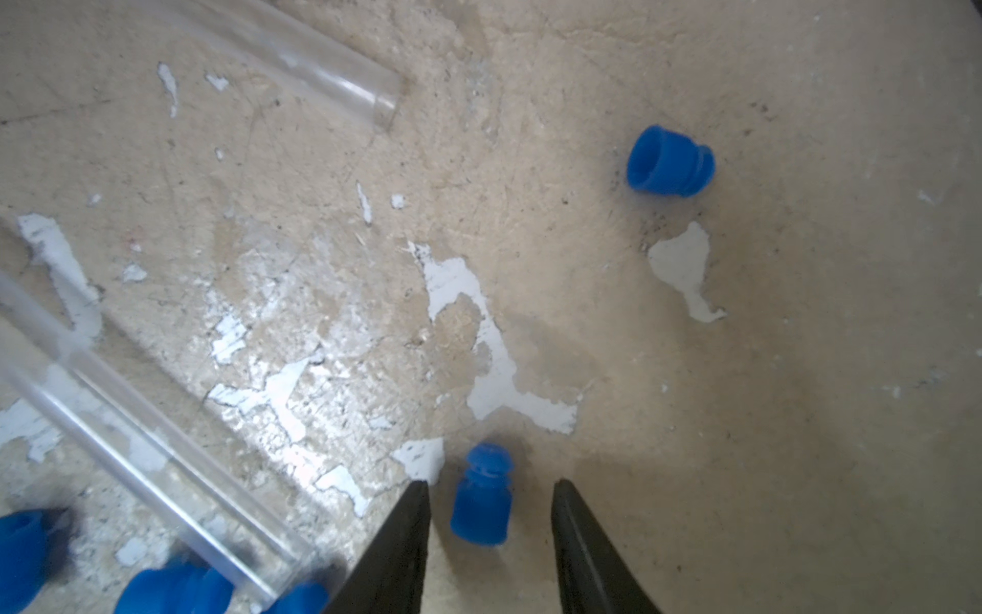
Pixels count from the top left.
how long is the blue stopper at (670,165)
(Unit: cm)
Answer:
2.3 centimeters
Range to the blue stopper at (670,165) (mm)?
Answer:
94 millimeters
